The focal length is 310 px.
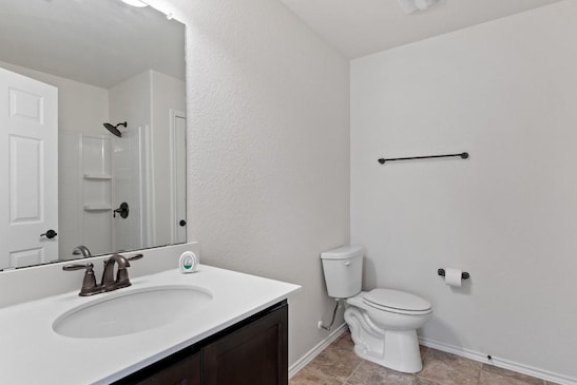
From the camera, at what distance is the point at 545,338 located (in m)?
1.94

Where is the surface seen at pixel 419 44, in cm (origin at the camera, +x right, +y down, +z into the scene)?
(98, -110, 238)

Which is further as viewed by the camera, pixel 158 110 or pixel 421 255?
pixel 421 255

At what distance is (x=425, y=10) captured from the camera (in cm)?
200

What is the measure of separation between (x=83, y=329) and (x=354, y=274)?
1.81 metres

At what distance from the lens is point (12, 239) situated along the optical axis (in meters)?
0.90

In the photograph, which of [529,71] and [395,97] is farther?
[395,97]

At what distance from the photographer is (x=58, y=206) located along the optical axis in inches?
39.6

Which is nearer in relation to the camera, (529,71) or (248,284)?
(248,284)

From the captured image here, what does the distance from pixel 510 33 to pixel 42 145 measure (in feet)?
8.57

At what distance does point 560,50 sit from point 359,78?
4.19ft

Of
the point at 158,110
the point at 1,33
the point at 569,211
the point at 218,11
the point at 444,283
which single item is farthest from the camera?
the point at 444,283

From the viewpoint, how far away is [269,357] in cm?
95

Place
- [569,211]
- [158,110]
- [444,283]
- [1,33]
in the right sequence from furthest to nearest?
[444,283] → [569,211] → [158,110] → [1,33]

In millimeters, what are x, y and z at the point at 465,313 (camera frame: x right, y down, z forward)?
(1240, 851, 2183)

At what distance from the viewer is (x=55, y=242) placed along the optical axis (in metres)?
0.99

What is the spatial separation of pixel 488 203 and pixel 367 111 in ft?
3.68

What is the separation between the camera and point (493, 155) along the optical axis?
2099 millimetres

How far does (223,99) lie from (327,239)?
130cm

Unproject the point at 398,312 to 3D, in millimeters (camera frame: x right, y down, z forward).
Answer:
(687, 756, 1950)

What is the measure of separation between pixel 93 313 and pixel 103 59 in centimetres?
89

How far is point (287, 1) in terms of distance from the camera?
193 cm

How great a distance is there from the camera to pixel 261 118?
5.80 feet
